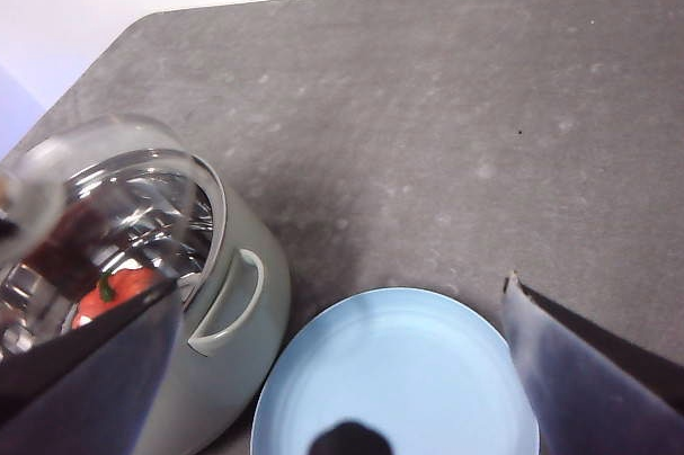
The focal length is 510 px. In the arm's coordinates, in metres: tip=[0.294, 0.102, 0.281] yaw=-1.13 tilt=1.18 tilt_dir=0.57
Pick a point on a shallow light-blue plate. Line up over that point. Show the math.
Shallow light-blue plate: pixel (424, 365)
Spot straight below the gripper: below the image
Gap right in the image ≈ -0.012 m
Gap up in the image ≈ 0.106 m
Image right, in the arm's axes = (cos(yaw), sin(yaw)) = (cos(-1.13), sin(-1.13)) = (0.427, -0.904)
Image up, in the arm's axes = (-sin(yaw), cos(yaw)) = (0.904, 0.427)
Move = gap right * image right + gap up * image up = -0.012 * (0.427, -0.904) + 0.106 * (0.904, 0.427) = (0.091, 0.056) m
Target = tip + move = (0.294, 0.102) + (0.091, 0.056) = (0.385, 0.158) m
Length of the move = sqrt(0.091^2 + 0.056^2) = 0.107 m
Already lined up (within 0.02 m)? 0.107 >= 0.02, so no
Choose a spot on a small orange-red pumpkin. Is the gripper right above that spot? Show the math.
Small orange-red pumpkin: pixel (117, 292)
Spot straight below the gripper: below the image
Gap right in the image ≈ -0.243 m
Gap up in the image ≈ 0.160 m
Image right, in the arm's axes = (cos(yaw), sin(yaw)) = (cos(-1.13), sin(-1.13)) = (0.427, -0.904)
Image up, in the arm's axes = (-sin(yaw), cos(yaw)) = (0.904, 0.427)
Move = gap right * image right + gap up * image up = -0.243 * (0.427, -0.904) + 0.160 * (0.904, 0.427) = (0.041, 0.288) m
Target = tip + move = (0.294, 0.102) + (0.041, 0.288) = (0.335, 0.390) m
Length of the move = sqrt(0.041^2 + 0.288^2) = 0.291 m
Lined up (within 0.02 m)? 0.291 >= 0.02, so no
